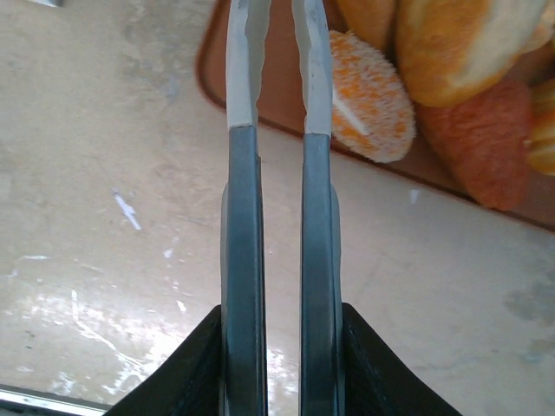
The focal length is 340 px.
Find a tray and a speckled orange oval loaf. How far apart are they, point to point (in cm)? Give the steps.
Tray: at (280, 103), depth ≈ 28.0 cm
Speckled orange oval loaf: at (373, 107), depth ≈ 23.9 cm
Gap in the image plane ≈ 6.7 cm
Depth gap = 28.0 - 23.9 = 4.1 cm
Total distance = sqrt(gap in the image plane^2 + depth gap^2) = sqrt(6.7^2 + 4.1^2) = 7.9 cm
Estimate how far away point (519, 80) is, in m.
0.311
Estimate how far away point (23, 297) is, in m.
0.255
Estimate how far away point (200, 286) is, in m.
0.274
